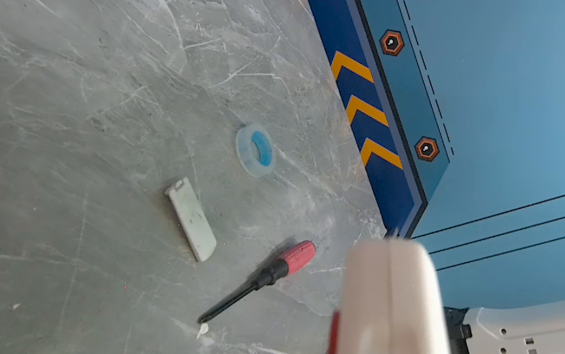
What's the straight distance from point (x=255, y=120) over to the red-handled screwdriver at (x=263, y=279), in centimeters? 16.2 cm
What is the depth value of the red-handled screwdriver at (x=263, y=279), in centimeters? 40.1 cm
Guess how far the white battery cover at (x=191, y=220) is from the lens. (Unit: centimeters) 35.0 cm
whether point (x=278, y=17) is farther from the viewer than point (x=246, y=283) yes
